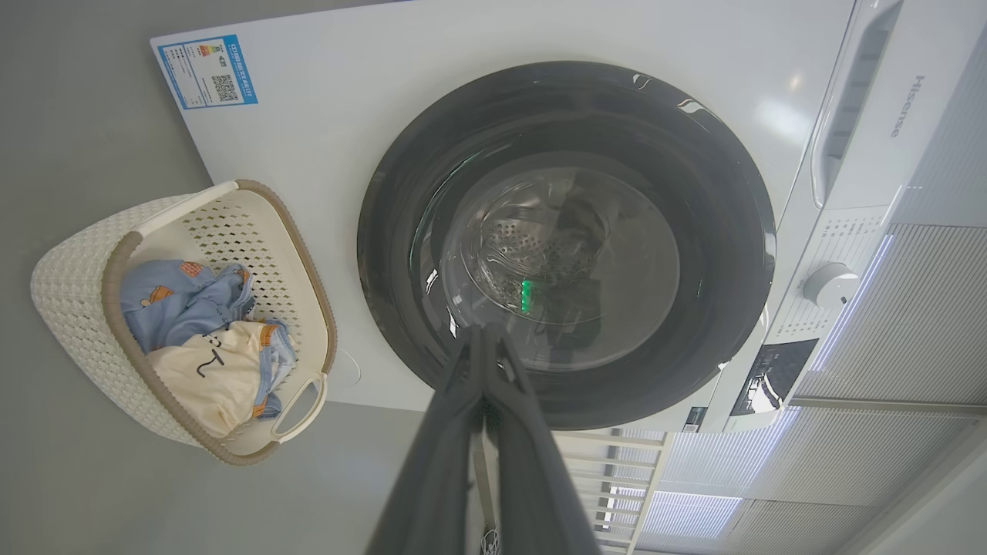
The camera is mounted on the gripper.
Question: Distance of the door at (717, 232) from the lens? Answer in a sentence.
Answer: The distance between the camera and the door at (717, 232) comes out to 390 mm.

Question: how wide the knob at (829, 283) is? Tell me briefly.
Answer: The breadth of the knob at (829, 283) is about 51 mm.

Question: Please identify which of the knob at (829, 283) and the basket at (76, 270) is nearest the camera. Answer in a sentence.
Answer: Of the basket at (76, 270) and the knob at (829, 283), the one nearer the lens is the basket.

